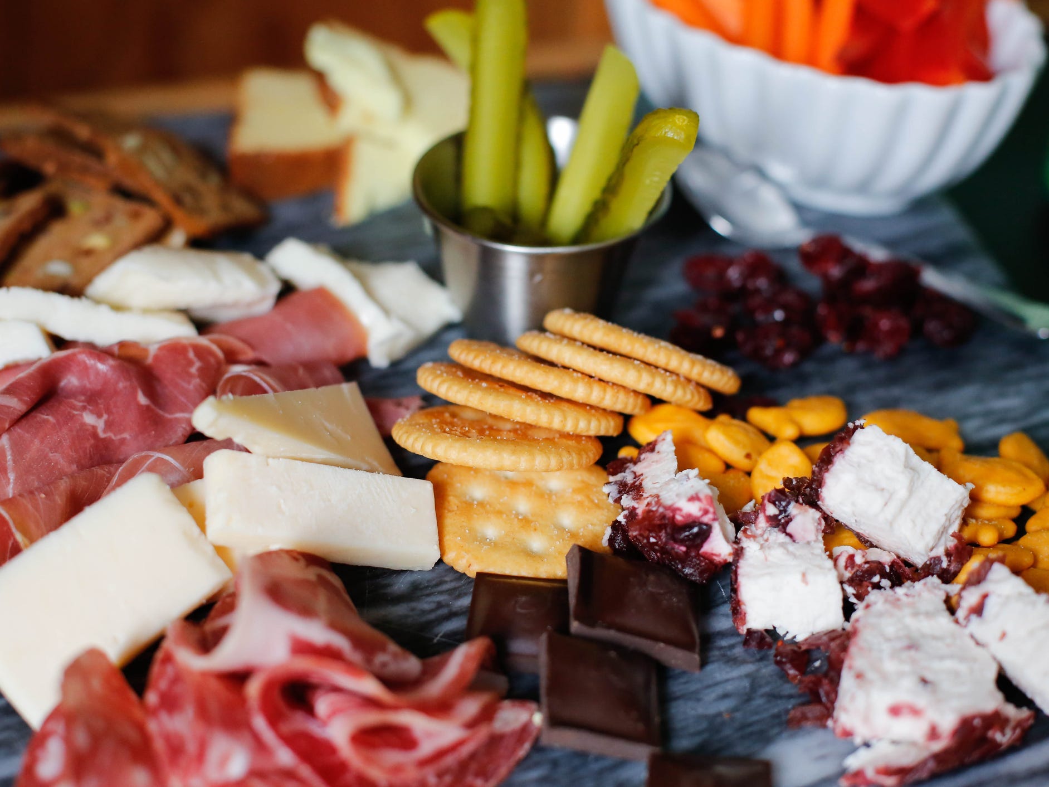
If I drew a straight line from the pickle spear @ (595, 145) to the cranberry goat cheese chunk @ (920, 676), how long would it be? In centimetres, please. about 15.0 cm
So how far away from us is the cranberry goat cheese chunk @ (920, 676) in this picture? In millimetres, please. about 257 mm
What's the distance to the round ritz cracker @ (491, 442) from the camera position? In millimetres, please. about 295 mm
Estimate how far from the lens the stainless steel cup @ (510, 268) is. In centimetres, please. about 33.0 cm
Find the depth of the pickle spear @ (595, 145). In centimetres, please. about 33.1 cm
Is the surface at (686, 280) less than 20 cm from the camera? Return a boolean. false
